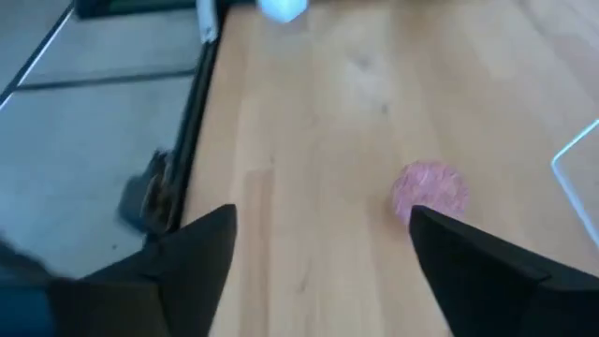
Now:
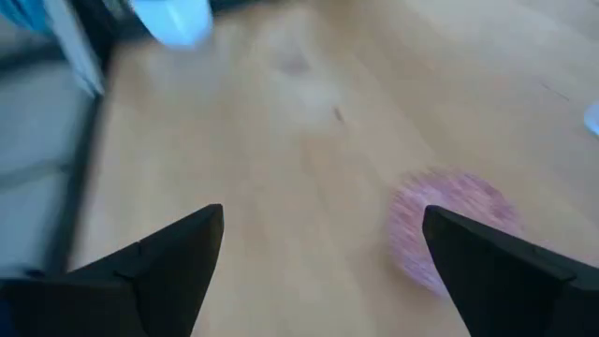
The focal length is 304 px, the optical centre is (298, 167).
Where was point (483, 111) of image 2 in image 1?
[487, 133]
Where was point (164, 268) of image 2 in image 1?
on the gripper
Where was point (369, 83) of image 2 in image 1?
[414, 90]
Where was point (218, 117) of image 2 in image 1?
[300, 86]
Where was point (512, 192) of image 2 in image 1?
[480, 189]
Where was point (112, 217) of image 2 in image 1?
[220, 136]
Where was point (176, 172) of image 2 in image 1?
[265, 118]
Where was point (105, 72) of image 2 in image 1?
[221, 26]
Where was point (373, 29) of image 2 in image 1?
[434, 46]
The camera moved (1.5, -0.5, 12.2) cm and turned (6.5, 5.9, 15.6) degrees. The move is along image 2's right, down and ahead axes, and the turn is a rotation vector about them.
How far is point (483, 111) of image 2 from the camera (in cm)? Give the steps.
In image 1: (487, 133)
Lens distortion: small
Without the rotation = (487, 133) rotated by (-6.5, -5.9, -15.6) degrees = (434, 126)
Disparity in x = 434 - 483 = -49 px
Pixels from centre = 434 - 298 = 136 px
Depth = (focal length * move right - pixels from centre * move ahead) / disparity = (304 * 1.5 - 136 * 12.2) / (-49) = (456 - 1659.2) / (-49) = -1203.2 / (-49) = 24.6 cm
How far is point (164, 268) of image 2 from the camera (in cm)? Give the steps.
In image 1: it moves with the camera, so can't triangulate
Depth by eye ~ 6.8 cm
